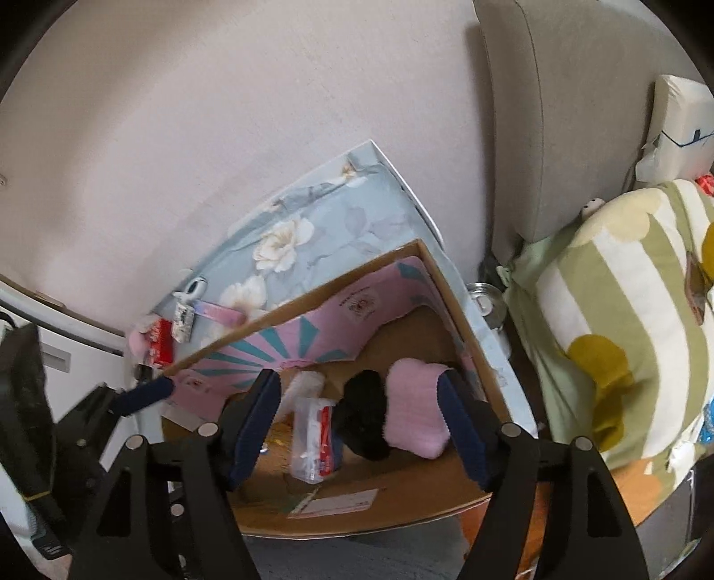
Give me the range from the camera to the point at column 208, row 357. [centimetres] 23.0 cm
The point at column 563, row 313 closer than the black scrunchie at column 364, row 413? No
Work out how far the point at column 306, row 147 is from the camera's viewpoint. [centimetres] 30.3 cm
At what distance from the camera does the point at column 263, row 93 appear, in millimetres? 225 mm
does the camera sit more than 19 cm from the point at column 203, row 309 Yes
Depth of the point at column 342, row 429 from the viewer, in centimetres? 21.6 cm
